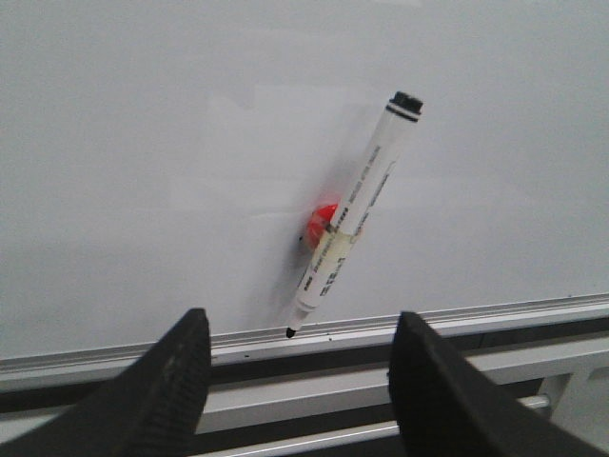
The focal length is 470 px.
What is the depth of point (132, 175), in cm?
20.7
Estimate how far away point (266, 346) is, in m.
0.27
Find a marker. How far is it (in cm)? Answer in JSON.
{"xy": [401, 114], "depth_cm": 19.7}
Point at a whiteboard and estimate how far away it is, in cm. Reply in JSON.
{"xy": [178, 135], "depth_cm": 20.4}
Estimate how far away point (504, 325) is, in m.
0.32
